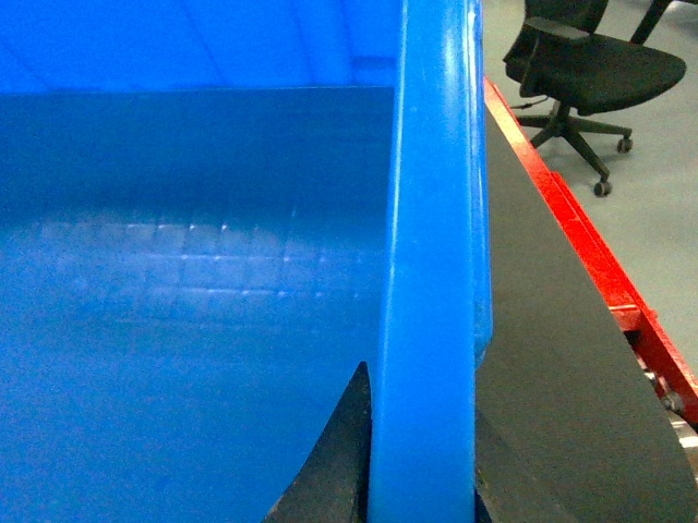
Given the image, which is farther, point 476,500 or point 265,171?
point 265,171

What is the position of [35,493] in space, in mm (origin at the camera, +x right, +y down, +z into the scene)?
(-161, 112, 218)

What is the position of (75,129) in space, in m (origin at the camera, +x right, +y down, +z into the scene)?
(-0.178, -0.090, 0.275)

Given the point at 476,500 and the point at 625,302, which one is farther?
the point at 625,302

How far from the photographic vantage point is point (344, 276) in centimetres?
24.3

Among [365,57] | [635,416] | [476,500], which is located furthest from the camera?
[635,416]

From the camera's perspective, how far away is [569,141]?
6.339 feet

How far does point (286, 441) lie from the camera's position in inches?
8.43

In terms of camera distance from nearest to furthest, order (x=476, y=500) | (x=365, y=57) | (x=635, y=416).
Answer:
(x=476, y=500) → (x=365, y=57) → (x=635, y=416)

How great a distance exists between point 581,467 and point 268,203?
31.1 centimetres

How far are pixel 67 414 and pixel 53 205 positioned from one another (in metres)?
0.14

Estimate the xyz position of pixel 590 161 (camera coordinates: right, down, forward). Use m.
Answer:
(1.006, -0.469, 1.871)

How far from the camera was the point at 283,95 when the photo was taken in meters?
0.26

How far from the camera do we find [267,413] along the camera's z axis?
0.22m

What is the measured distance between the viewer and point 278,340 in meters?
0.24

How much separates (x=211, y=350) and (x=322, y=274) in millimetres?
74

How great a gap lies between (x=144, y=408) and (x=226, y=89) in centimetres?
18.8

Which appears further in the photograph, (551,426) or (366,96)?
(551,426)

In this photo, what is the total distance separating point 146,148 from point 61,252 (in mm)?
85

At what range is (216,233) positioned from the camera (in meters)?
0.27

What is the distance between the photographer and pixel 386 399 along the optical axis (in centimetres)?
6.7

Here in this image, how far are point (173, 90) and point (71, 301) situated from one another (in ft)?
0.47

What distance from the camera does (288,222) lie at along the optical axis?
0.866 feet
